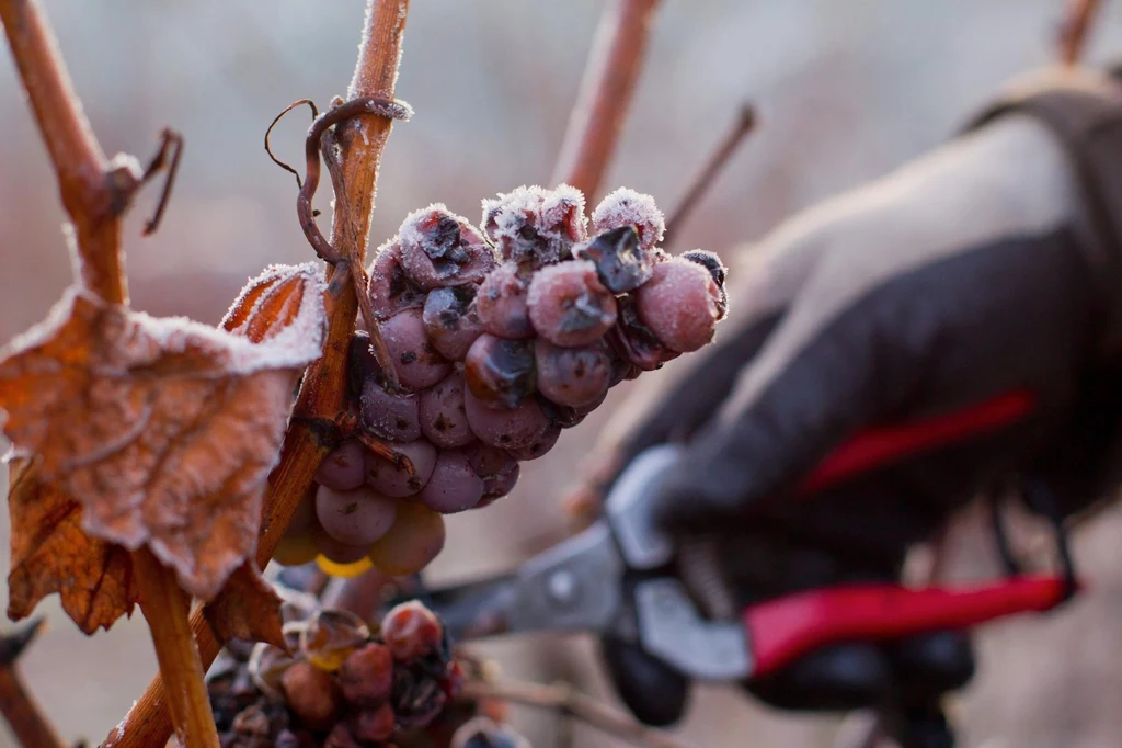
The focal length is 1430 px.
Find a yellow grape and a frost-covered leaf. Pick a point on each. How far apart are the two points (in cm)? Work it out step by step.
Yellow grape: pixel (410, 541), depth ~ 24.7 cm
Frost-covered leaf: pixel (61, 556), depth ~ 21.7 cm
Difference in the image plane ~ 5.0 cm
Depth difference = 24.7 - 21.7 = 3.0 cm
Total distance = sqrt(difference in the image plane**2 + depth difference**2) = sqrt(5.0**2 + 3.0**2) = 5.8 cm
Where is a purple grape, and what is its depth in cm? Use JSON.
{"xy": [443, 249], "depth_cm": 21.6}
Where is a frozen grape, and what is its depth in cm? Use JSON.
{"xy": [535, 224], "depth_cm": 21.0}
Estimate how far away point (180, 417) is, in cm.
20.0
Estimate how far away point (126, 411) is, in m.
0.20
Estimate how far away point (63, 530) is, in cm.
21.6
